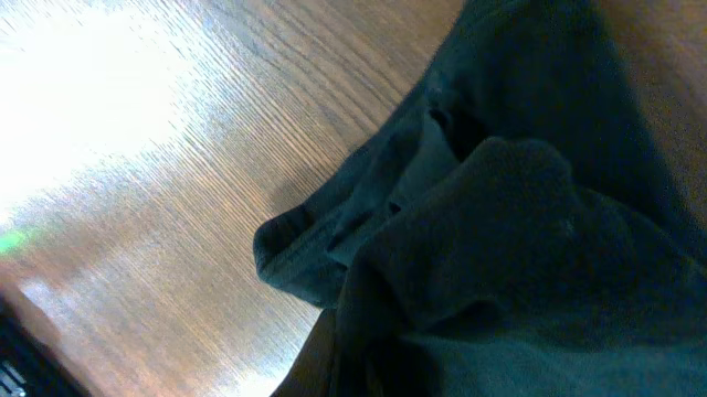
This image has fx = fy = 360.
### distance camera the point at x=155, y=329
Estimated at 24.7 cm.

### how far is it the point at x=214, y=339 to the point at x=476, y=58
About 22.2 cm apart.

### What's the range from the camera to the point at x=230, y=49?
Around 17.6 cm.

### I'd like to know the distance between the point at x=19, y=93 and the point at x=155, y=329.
Roughly 17.5 cm.

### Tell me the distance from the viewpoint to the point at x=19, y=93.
The depth is 22.4 cm.

